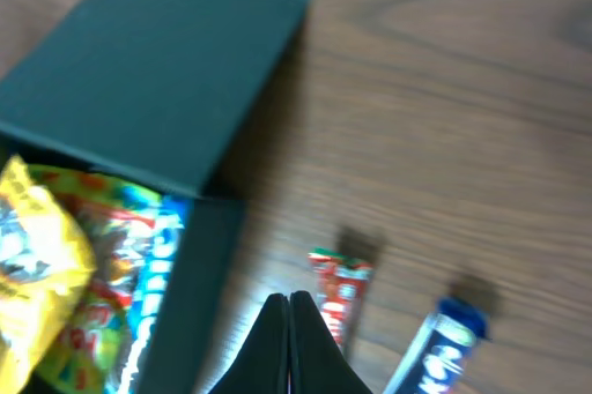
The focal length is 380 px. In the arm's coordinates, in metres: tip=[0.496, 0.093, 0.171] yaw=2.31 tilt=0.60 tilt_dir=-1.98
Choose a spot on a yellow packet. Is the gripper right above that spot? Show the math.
Yellow packet: at (38, 257)
Going straight down, the gripper lands at: (349, 265)
Error right in the image ~ -0.224 m
Error up in the image ~ 0.001 m
Image right, in the arm's axes = (cos(yaw), sin(yaw)) = (cos(2.31), sin(2.31)) = (-0.674, 0.739)
Image up, in the arm's axes = (-sin(yaw), cos(yaw)) = (-0.739, -0.674)
Move = error right * image right + error up * image up = -0.224 * (-0.674, 0.739) + 0.001 * (-0.739, -0.674) = (0.150, -0.166) m
New position = tip + move = (0.496, 0.093) + (0.150, -0.166) = (0.646, -0.073) m
Length of the move = sqrt(0.150**2 + (-0.166)**2) = 0.224 m
Lined up (within 0.02 m)? 0.224 >= 0.02, so no
